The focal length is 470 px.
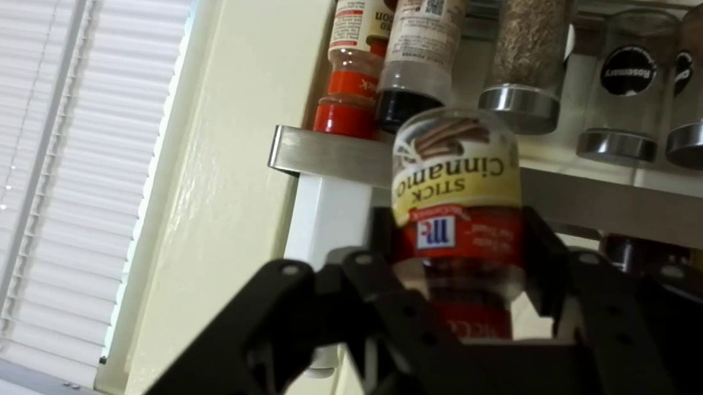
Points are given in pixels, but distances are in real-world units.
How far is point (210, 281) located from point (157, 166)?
6.88 inches

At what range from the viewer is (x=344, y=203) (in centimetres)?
27.6

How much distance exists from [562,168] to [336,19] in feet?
0.596

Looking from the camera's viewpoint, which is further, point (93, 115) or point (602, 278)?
point (93, 115)

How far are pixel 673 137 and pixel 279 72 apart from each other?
0.817 ft

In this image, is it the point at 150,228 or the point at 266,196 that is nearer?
the point at 266,196

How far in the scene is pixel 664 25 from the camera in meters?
0.271

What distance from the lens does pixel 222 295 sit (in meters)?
0.327

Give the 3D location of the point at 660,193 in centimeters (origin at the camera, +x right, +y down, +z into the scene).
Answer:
(15.1, -0.2, 22.7)

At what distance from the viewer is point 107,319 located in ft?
1.499

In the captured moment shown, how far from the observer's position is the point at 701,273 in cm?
11.7

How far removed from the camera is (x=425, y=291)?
5.60 inches

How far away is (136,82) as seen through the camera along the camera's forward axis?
0.469 metres

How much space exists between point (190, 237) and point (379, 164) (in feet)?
0.529

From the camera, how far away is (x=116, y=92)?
1.553 feet

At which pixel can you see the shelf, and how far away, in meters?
[589,203], 0.233 meters

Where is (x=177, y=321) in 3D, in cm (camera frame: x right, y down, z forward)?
(-12.1, 8.6, 33.3)

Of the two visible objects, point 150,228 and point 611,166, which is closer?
point 611,166
